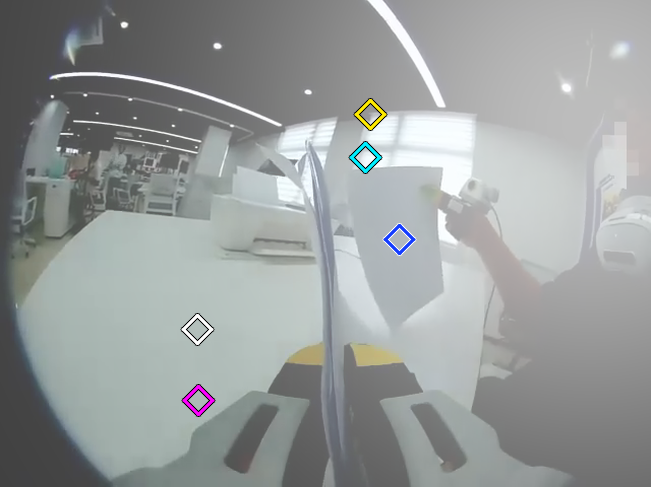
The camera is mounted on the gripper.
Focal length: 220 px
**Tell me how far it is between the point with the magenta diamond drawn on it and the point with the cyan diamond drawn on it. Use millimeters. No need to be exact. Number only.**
3338

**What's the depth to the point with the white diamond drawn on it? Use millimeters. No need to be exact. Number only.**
204

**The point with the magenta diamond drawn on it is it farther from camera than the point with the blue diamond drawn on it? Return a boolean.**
False

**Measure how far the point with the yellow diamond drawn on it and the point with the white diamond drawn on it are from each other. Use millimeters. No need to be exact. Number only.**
3666

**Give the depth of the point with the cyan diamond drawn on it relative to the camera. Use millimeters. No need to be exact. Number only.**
3084

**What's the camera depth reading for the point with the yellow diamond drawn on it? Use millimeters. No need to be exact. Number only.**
3038

